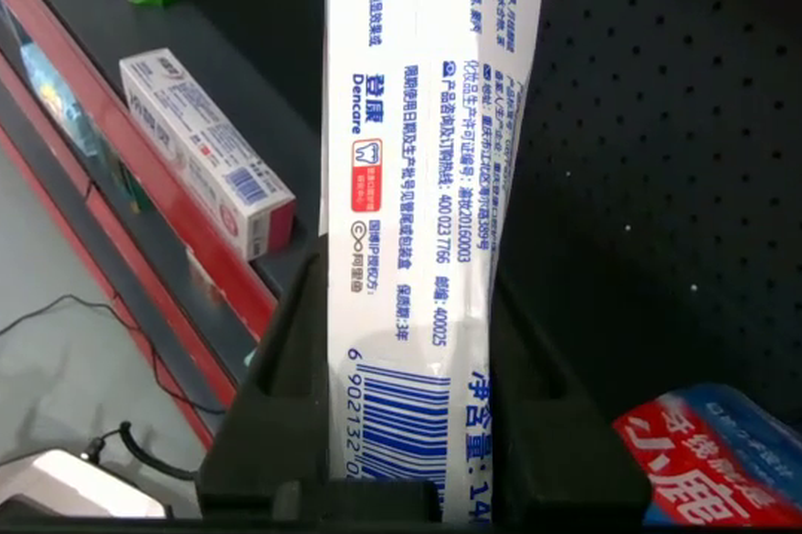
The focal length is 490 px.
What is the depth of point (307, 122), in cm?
49.4
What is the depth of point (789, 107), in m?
0.28
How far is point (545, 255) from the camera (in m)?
0.46
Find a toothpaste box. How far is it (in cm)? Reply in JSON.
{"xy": [231, 180], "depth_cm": 35.5}
